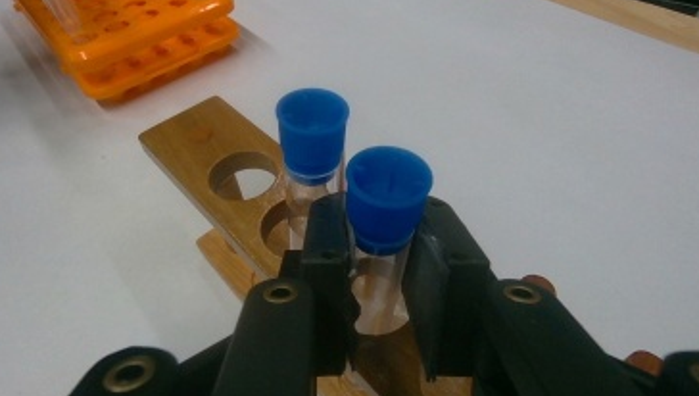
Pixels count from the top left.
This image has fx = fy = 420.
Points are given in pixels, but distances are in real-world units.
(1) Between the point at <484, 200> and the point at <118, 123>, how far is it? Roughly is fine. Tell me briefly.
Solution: approx 25cm
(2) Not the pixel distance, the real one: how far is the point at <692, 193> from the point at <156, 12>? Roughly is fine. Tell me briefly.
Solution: That's roughly 36cm.
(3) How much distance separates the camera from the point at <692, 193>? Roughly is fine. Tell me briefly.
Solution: Roughly 23cm.
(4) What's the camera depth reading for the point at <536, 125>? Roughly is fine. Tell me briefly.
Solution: About 27cm.
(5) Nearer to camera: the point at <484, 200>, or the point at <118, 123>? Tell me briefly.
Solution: The point at <484, 200> is the nearer one.
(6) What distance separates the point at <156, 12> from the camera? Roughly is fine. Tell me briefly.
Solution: Somewhere near 30cm.
